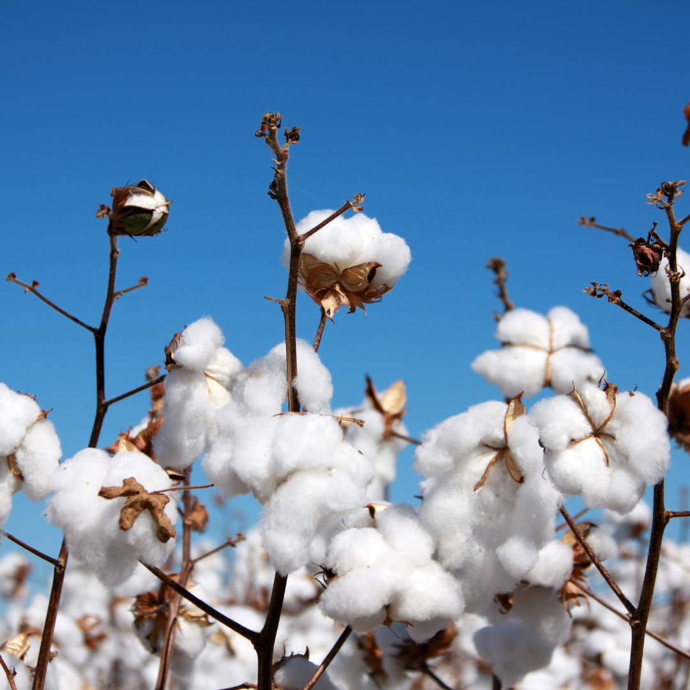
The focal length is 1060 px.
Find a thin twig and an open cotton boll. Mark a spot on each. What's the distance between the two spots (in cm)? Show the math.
Thin twig: pixel (202, 604), depth ≈ 58.5 cm
Open cotton boll: pixel (105, 513), depth ≈ 56.8 cm
Gap across the image ≈ 7.3 cm
Depth gap = 58.5 - 56.8 = 1.7 cm
Distance = sqrt(gap across the image^2 + depth gap^2) = sqrt(7.3^2 + 1.7^2) = 7.5 cm
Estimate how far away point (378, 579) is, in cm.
61.2
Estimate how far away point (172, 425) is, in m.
0.654
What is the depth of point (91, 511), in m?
0.570
